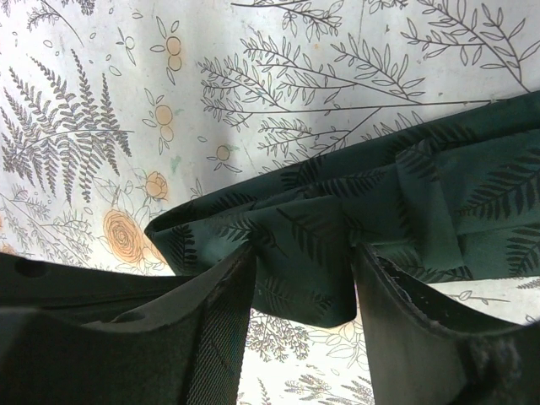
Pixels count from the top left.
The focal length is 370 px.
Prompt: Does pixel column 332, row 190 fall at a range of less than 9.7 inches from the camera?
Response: Yes

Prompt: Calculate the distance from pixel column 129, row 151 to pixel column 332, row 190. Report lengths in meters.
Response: I'd say 0.137 meters.

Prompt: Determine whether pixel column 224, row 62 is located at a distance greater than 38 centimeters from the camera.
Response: No

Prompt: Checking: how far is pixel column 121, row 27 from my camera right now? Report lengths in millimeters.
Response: Somewhere near 204 millimeters.

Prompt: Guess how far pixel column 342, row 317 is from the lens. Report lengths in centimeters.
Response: 14.5 centimeters or so.

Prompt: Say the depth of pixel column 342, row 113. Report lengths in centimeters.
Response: Its depth is about 15.2 centimeters.

